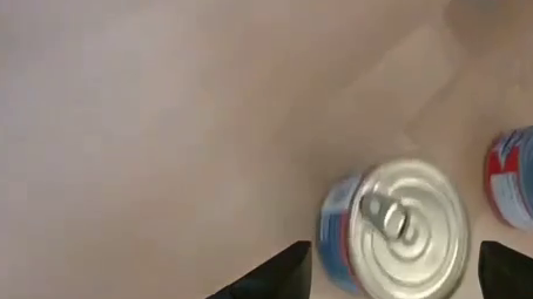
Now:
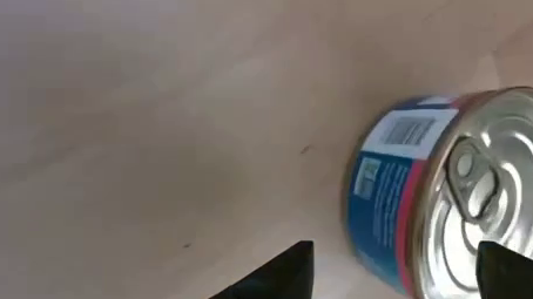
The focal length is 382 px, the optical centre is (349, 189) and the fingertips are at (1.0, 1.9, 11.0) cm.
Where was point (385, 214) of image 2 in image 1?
[336, 248]
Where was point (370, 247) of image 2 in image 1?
[337, 273]
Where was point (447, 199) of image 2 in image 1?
[370, 230]
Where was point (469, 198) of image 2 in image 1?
[385, 226]
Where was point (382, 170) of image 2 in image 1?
[330, 222]
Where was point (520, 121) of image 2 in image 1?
[407, 175]
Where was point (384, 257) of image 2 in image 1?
[345, 277]
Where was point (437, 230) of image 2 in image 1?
[368, 250]
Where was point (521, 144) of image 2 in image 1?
[417, 188]
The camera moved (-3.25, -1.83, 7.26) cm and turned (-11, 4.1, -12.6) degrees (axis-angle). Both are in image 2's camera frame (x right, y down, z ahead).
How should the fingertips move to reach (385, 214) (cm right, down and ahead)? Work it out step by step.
In image 1: (336, 248)
Lens distortion: small
Corrected for the turn = (336, 248) rotated by (11, -4.1, 12.6) degrees = (304, 168)
Disparity in x = 304 - 385 = -81 px
Pixels from centre = 304 - 349 = -45 px
Depth = (focal length * move right - pixels from centre * move ahead) / disparity = (382 * (-3.25) - (-45) * 7.26) / (-81) = (-1241.5 - (-326.7)) / (-81) = -914.8 / (-81) = 11.3 cm
Right of the camera = (x - centre x) * depth / focal length = (385 - 349) * 11.3 / 382 = 1.1 cm
Down from the camera = (y - centre y) * depth / focal length = (214 - 189) * 11.3 / 382 = 0.7 cm
From the fingertips = (right, down, depth) - fingertips = (1.1, 0.7, 11.3) - (1.0, 1.9, 11.0) = (0.1, -1.2, 0.3) cm
If I closed now, would that point be between the fingertips? maybe
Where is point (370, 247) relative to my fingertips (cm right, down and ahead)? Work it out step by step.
In image 1: (337, 273)
Lens distortion: small
Corrected for the turn = (337, 273) rotated by (11, -4.1, 12.6) degrees = (300, 192)
Disparity in x = 300 - 370 = -70 px
Pixels from centre = 300 - 349 = -49 px
Depth = (focal length * move right - pixels from centre * move ahead) / disparity = (382 * (-3.25) - (-49) * 7.26) / (-70) = (-1241.5 - (-355.74)) / (-70) = -885.76 / (-70) = 12.7 cm
Right of the camera = (x - centre x) * depth / focal length = (370 - 349) * 12.7 / 382 = 0.7 cm
Down from the camera = (y - centre y) * depth / focal length = (247 - 189) * 12.7 / 382 = 1.9 cm
From the fingertips = (right, down, depth) - fingertips = (0.7, 1.9, 12.7) - (1.0, 1.9, 11.0) = (-0.3, 0.0, 1.7) cm
If I closed now, would that point be between the fingertips? no
